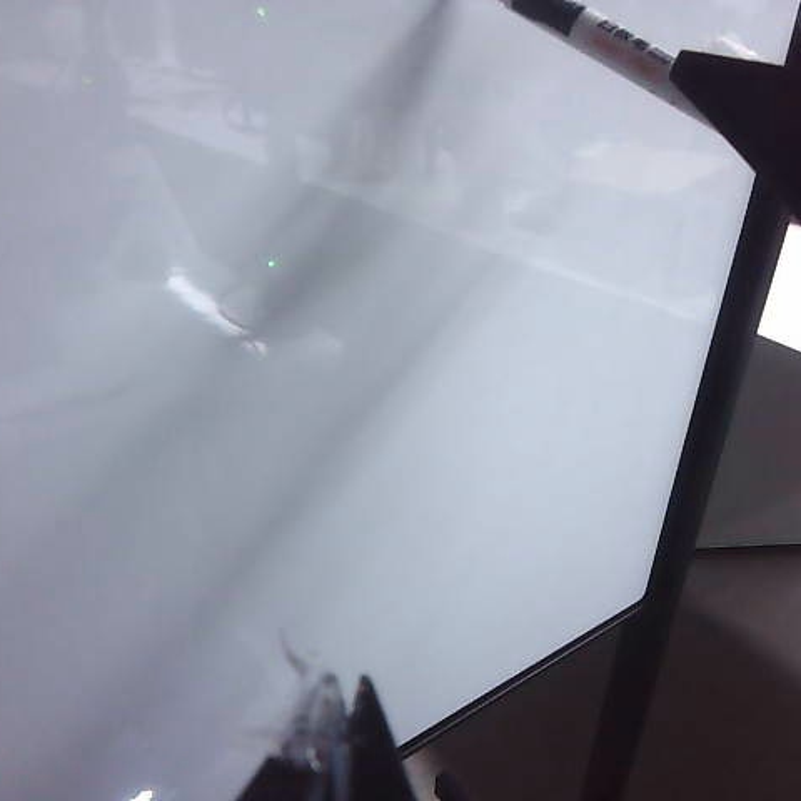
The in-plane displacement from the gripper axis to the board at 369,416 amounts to 1.8 centimetres to the left and 11.9 centimetres down.
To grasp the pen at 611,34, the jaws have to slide right.
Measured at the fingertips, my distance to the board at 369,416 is 30.4 centimetres.
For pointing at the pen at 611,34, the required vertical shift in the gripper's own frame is up.
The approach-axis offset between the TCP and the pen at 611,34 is 26.2 centimetres.
